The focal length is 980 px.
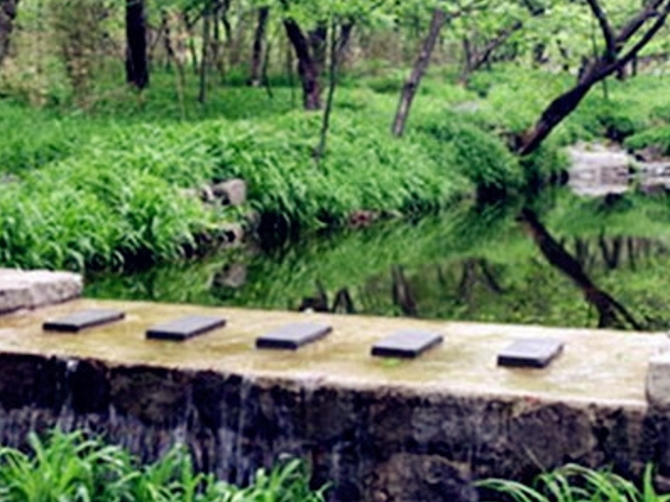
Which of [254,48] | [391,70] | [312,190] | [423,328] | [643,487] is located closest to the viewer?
[643,487]

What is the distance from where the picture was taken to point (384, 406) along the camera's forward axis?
135 inches

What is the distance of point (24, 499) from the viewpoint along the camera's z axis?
354 cm

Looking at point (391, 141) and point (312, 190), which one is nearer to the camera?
point (312, 190)

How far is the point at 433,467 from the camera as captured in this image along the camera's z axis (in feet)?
11.1

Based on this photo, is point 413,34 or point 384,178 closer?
point 384,178

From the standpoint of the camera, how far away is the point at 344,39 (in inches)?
544

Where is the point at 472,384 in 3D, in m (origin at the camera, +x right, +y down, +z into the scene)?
(0.48, 0.47, 3.42)

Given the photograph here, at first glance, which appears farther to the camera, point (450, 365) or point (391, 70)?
point (391, 70)

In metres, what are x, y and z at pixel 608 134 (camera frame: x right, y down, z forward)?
(6.55, -2.80, 23.48)

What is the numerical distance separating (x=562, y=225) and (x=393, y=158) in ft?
8.99

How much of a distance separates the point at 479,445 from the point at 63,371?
1738 millimetres

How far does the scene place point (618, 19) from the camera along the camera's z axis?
1497 cm

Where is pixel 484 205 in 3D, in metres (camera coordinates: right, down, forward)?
(2.17, -0.66, 14.16)

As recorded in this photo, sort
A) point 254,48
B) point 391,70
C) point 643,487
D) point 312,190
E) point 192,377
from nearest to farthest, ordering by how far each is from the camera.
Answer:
point 643,487, point 192,377, point 312,190, point 254,48, point 391,70

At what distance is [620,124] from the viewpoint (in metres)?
23.4

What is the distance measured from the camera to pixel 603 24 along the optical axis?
1323 centimetres

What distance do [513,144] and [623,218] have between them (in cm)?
514

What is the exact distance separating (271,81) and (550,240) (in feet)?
34.9

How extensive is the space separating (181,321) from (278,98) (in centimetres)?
1269

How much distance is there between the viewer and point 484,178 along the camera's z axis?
15.4m

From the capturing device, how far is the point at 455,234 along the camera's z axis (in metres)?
10.9

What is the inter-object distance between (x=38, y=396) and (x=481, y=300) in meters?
3.81
